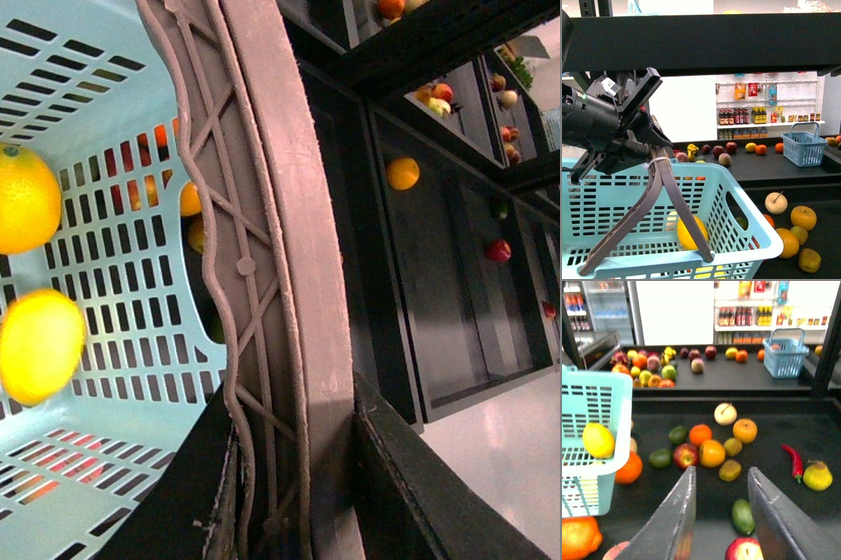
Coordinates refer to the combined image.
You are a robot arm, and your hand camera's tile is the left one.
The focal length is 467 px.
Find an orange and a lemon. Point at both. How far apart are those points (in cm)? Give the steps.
Orange: pixel (7, 196), depth ≈ 28.2 cm
Lemon: pixel (39, 347), depth ≈ 30.6 cm
Gap across the image ≈ 9.5 cm
Depth gap = 30.6 - 28.2 = 2.4 cm
Total distance = √(gap across the image² + depth gap²) = √(9.5² + 2.4²) = 9.8 cm
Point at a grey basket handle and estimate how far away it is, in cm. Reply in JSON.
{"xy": [279, 303], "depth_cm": 8.1}
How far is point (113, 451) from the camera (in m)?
0.30
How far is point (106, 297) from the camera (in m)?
0.34
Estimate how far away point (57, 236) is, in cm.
34.6
